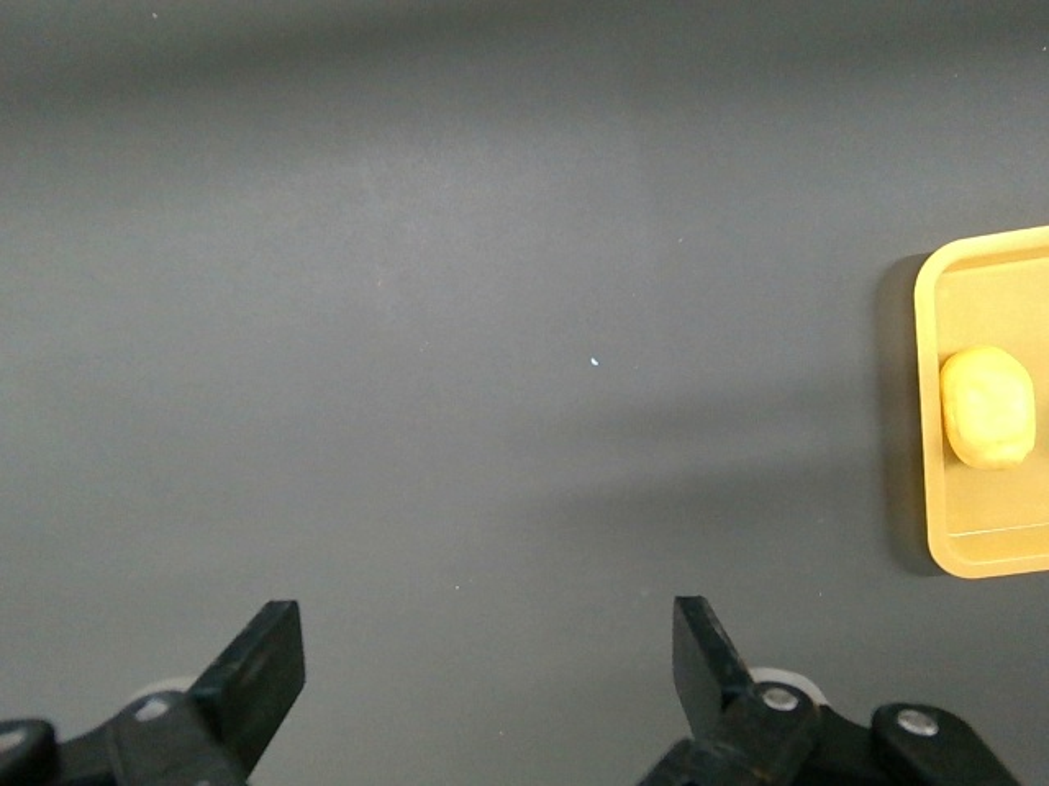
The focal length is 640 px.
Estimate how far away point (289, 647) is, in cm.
14.4
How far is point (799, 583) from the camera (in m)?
0.533
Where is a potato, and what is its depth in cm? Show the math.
Location: (985, 408)
Opposite edges: (981, 345), (995, 469)
Apparent size = √((995 − 981)² + (469 − 345)²) = 125 px
Physical size ≈ 9.0 cm
Distance from the camera = focal length × physical size / apparent size = 640 × 9.0 / 125 = 46.1 cm
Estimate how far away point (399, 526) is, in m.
0.539
